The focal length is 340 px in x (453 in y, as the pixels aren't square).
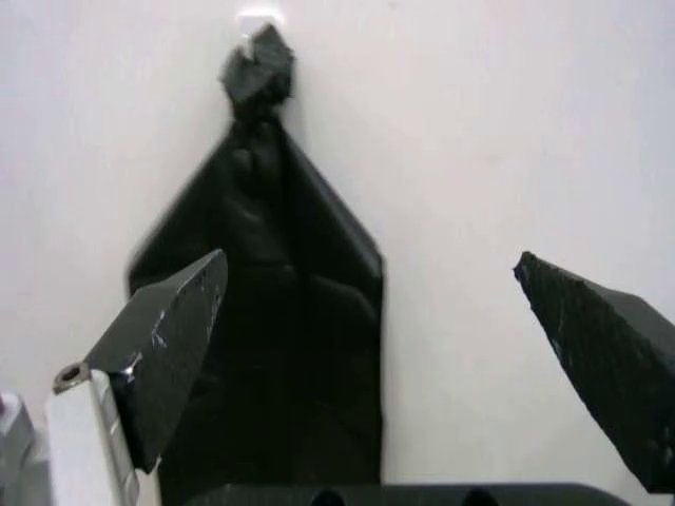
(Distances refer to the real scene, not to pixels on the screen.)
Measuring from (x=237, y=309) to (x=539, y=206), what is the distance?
1.126ft

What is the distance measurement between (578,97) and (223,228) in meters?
0.381

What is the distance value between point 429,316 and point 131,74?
40.9cm

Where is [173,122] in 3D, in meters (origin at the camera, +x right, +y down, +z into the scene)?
(-0.188, -0.119, 0.402)

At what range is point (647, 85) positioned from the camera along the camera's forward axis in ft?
1.065

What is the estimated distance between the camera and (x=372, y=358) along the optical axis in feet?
1.108

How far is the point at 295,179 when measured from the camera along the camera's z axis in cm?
35.8

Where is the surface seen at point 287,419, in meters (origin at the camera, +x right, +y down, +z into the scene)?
(-0.057, 0.152, 0.430)

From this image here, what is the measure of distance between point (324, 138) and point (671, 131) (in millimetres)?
341

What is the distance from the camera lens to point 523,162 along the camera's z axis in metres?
0.352

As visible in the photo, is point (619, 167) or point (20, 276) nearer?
point (619, 167)

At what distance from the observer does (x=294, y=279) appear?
1.251ft

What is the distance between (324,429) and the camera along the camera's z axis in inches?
15.67

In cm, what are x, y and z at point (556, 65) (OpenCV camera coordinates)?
(22.0, -14.2, 33.3)

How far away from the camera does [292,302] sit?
1.276 feet

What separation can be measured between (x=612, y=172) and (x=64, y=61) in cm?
62.0

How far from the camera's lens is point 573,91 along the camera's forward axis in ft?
1.099

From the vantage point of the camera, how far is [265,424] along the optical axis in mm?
439

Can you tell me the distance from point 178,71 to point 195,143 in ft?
0.207
